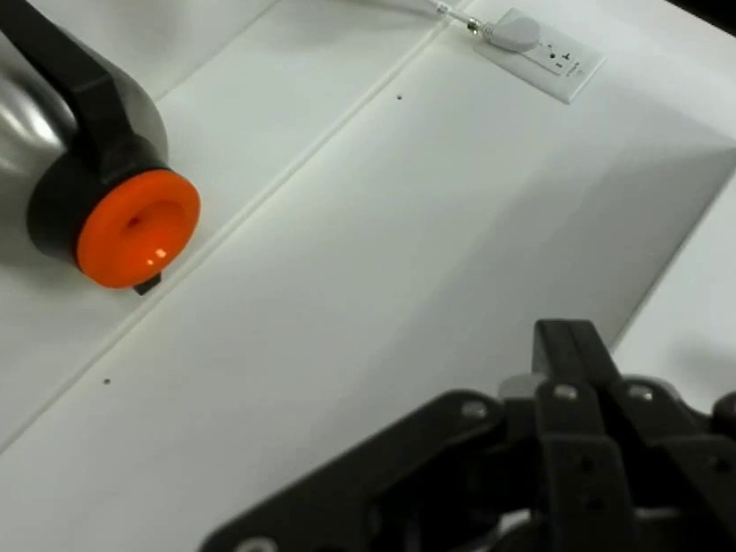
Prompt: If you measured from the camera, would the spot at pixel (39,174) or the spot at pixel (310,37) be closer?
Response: The spot at pixel (39,174).

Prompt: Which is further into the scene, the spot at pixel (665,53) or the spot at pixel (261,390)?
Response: The spot at pixel (665,53).

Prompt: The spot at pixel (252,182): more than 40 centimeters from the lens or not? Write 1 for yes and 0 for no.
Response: 1

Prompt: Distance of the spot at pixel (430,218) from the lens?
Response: 59 centimeters.

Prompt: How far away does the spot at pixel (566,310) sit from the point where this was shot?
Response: 54 centimeters.

